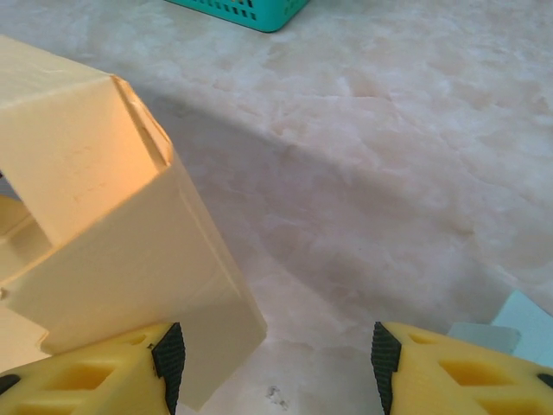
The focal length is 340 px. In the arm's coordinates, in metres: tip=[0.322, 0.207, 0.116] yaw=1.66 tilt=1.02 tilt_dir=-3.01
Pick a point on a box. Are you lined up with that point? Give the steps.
Box: pixel (130, 259)
Spot straight below the gripper: (290, 380)
Error right in the image ≈ -0.035 m
Error up in the image ≈ 0.014 m
Image right, in the arm's axes = (cos(yaw), sin(yaw)) = (cos(1.66), sin(1.66)) = (-0.089, 0.996)
Image up, in the arm's axes = (-sin(yaw), cos(yaw)) = (-0.996, -0.089)
Move = error right · image right + error up · image up = -0.035 · (-0.089, 0.996) + 0.014 · (-0.996, -0.089) = (-0.011, -0.036) m
Target = tip + move = (0.322, 0.207) + (-0.011, -0.036) = (0.311, 0.171) m
Distance to move = √((-0.011)² + (-0.036)²) = 0.038 m
Lined up (within 0.02 m)? 0.038 ≥ 0.02, so no
